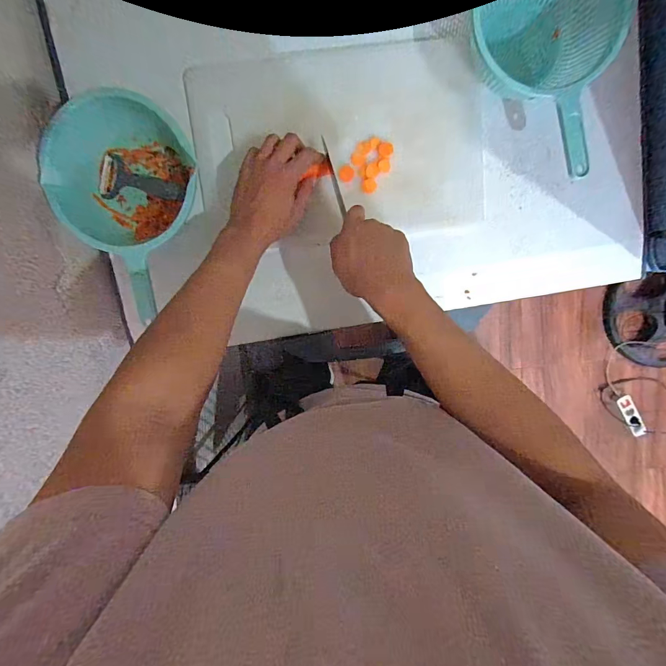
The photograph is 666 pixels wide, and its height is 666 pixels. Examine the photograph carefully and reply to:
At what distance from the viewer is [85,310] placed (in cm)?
53.8

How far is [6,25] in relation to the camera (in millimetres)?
467

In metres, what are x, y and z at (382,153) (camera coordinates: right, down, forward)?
(0.069, -0.253, 0.511)

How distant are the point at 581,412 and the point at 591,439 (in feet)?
0.387

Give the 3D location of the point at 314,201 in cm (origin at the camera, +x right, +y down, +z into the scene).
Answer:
(-2.7, -18.7, 51.6)

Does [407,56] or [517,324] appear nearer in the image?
[407,56]

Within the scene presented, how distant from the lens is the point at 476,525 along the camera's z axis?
226 millimetres

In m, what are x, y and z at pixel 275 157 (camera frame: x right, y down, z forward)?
(-0.072, -0.219, 0.453)

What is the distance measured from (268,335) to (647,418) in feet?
5.198

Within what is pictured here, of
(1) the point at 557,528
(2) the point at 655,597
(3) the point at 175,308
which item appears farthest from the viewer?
(3) the point at 175,308

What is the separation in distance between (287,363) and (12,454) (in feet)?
1.091

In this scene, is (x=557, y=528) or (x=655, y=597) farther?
(x=557, y=528)

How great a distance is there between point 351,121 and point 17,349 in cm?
51.2

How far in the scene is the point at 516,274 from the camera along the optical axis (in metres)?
0.553

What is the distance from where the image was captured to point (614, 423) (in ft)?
4.618

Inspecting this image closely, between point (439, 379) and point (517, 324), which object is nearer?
point (439, 379)

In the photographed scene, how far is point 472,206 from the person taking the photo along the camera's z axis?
0.523m

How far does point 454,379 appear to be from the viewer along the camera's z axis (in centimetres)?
35.4

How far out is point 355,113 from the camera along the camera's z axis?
1.666ft

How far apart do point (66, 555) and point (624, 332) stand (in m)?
1.693

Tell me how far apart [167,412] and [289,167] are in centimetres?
32.3

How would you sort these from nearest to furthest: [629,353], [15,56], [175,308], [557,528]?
[557,528] → [175,308] → [15,56] → [629,353]

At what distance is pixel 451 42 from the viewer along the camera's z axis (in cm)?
48.4
